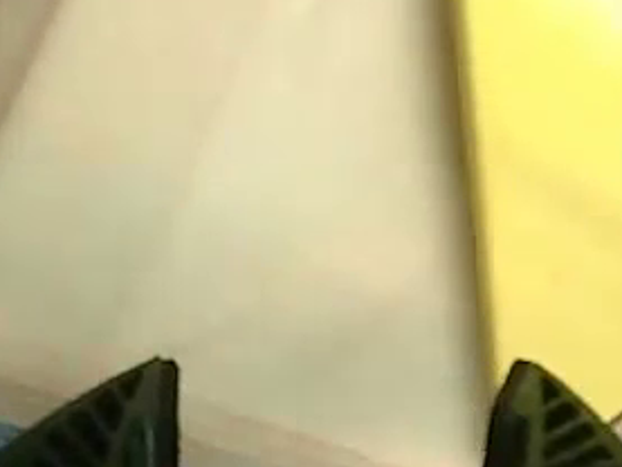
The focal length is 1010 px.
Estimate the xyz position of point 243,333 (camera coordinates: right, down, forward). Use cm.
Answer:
(-1.0, 1.5, 15.1)

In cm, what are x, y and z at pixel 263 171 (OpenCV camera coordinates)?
(-0.6, -0.8, 13.1)

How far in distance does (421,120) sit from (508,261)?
2.5cm

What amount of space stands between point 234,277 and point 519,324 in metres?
0.04

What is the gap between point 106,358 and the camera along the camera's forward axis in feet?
0.50

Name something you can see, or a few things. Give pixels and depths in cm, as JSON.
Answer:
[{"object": "large triangle", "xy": [607, 223], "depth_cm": 13.6}]

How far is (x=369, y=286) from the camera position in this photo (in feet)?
0.48

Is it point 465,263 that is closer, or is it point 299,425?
point 465,263

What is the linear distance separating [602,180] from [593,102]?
0.01m

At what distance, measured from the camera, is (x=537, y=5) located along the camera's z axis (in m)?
0.11

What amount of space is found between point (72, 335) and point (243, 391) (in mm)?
29

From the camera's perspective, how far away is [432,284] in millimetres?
147

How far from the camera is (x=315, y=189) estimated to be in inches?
5.25

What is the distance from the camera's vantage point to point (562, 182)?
0.13 meters

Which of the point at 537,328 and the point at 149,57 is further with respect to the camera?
the point at 537,328

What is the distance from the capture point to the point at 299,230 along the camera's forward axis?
138 mm

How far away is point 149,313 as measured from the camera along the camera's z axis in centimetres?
14.7

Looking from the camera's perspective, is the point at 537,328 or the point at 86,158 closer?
the point at 86,158
